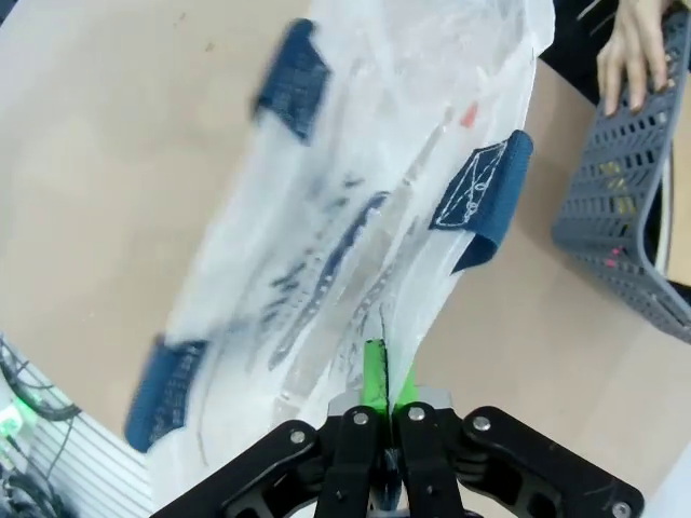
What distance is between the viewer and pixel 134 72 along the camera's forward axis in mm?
362

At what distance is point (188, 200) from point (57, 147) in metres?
0.199

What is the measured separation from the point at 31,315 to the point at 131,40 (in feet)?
1.132

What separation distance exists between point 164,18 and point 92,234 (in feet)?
0.860

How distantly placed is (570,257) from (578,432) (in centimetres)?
18.6

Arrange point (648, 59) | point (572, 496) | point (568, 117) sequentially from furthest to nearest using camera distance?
point (568, 117), point (648, 59), point (572, 496)

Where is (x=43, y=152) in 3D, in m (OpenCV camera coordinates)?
(-0.352, -0.141, 0.360)

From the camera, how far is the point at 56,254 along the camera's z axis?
1.179 feet

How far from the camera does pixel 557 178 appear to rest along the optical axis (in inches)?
13.23

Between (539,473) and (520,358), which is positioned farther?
(520,358)

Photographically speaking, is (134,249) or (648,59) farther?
(134,249)

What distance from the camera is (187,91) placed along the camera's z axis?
0.359 m

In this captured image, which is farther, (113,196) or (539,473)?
(113,196)

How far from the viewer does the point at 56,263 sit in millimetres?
360

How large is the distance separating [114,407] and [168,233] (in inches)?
7.81

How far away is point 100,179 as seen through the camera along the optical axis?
360mm

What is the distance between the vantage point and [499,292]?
1.122 feet

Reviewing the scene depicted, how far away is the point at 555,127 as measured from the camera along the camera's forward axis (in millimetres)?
335

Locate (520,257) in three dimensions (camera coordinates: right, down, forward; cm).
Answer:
(16.9, -1.3, 34.0)

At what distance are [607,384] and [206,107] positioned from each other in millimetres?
503

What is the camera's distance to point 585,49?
322 mm

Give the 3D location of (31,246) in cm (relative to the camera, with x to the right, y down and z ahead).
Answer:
(-35.9, -2.8, 36.0)

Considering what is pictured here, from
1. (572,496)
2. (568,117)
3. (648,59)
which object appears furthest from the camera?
(568,117)
